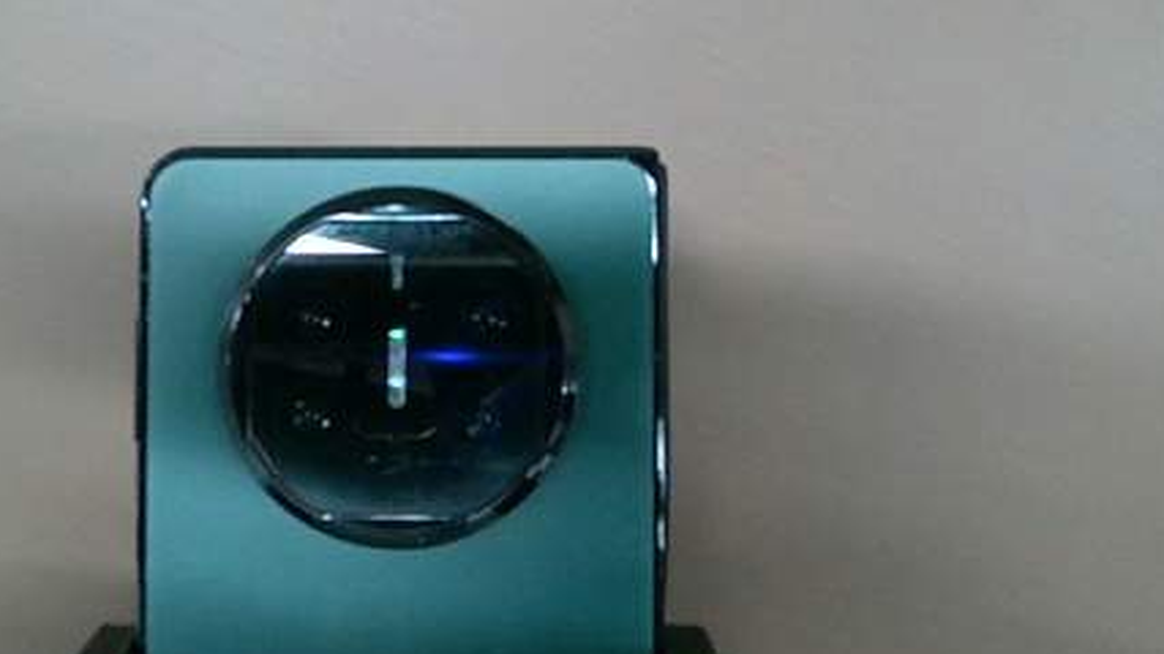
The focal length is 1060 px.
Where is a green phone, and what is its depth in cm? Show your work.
Location: (402, 532)
Endpoints: (140, 530), (663, 530)
Apparent size = 663 - 140 = 523 px
Physical size ≈ 6.7 cm
Depth = focal length × physical size / apparent size = 1060 × 6.7 / 523 = 13.6 cm
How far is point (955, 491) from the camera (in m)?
0.214
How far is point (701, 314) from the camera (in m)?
0.206
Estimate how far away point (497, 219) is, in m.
0.132
